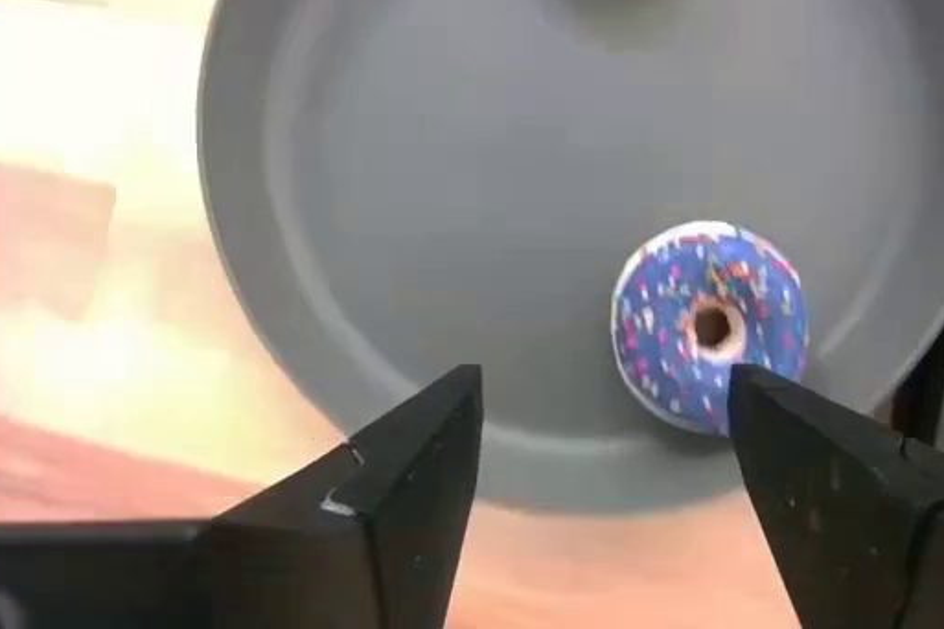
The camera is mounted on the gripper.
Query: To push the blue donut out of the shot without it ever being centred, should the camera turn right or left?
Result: left
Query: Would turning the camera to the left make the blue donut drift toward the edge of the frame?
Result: yes
